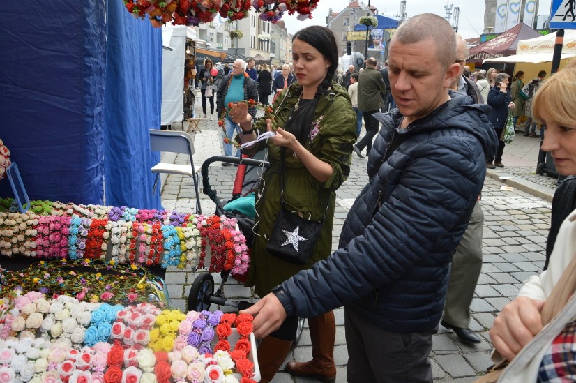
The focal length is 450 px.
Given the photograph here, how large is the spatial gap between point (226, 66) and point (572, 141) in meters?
17.8

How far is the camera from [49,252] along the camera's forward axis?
268 cm

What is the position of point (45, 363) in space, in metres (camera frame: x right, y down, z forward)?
(-0.79, 0.56, 1.48)

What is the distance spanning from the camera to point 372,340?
6.00 feet

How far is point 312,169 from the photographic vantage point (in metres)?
2.40

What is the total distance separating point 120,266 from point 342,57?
1090 inches

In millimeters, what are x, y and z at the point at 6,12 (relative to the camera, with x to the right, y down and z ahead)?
(-1866, -1188, 2993)

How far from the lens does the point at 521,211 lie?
7.23 metres

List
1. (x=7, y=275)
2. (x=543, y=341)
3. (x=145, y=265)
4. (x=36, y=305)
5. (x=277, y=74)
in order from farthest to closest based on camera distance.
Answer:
(x=277, y=74), (x=145, y=265), (x=7, y=275), (x=36, y=305), (x=543, y=341)

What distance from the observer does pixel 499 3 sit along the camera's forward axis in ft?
97.8

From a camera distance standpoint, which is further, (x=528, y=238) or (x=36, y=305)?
(x=528, y=238)

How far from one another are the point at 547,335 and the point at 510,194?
26.4 feet

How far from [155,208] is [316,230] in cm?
397

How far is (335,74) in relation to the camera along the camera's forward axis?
2628 millimetres

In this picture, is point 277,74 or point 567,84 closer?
point 567,84

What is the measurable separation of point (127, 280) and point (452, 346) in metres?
2.50

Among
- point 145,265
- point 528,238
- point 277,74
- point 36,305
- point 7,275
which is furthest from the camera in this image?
point 277,74

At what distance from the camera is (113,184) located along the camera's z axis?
4.47 m

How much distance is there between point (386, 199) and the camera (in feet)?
5.52

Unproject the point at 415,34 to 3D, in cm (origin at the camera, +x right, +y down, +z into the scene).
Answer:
(44, -54, 155)

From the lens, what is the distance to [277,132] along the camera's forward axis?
90.8 inches

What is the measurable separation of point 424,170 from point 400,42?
459 millimetres

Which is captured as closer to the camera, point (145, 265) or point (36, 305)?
point (36, 305)
